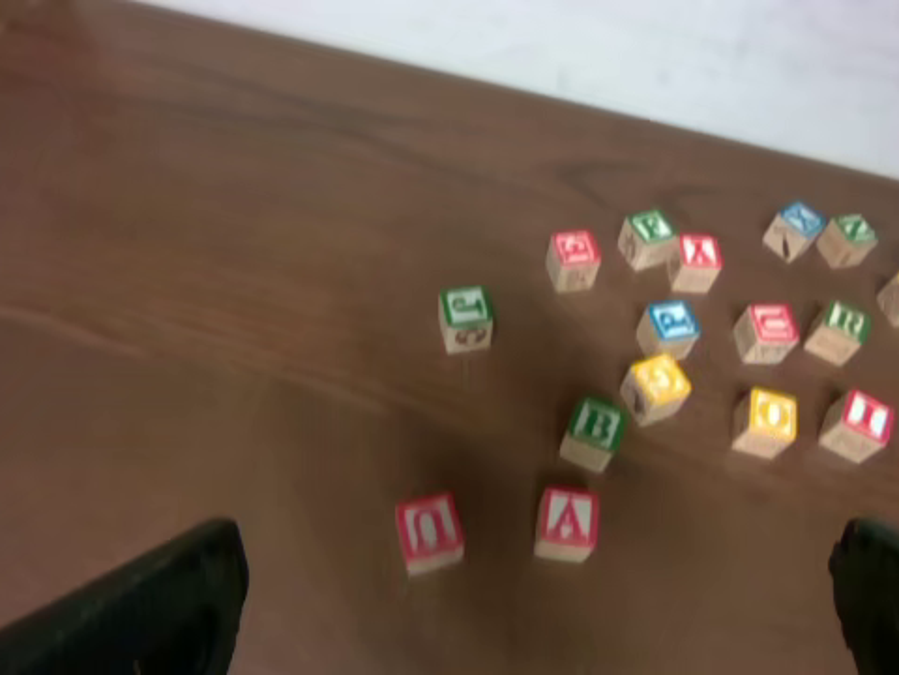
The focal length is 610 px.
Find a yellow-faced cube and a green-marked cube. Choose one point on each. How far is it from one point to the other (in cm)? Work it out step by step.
Yellow-faced cube: at (765, 415), depth ≈ 37.8 cm
Green-marked cube: at (598, 419), depth ≈ 36.2 cm
Offset across the image ≈ 10.6 cm
Depth offset = 37.8 − 36.2 = 1.6 cm
Distance = √(offset across the image² + depth offset²) = √(10.6² + 1.6²) = 10.7 cm
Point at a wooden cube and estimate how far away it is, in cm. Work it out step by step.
Pixel: (427, 522)
Opposite edges: (421, 500), (438, 567)
Apparent size = √((438 − 421)² + (567 − 500)²) = 69 px
True size ≈ 3.6 cm
Distance = focal length × true size ÷ apparent size = 610 × 3.6 ÷ 69 = 31.8 cm
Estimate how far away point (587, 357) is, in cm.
42.2
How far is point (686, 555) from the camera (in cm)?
35.5
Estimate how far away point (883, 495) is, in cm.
39.0
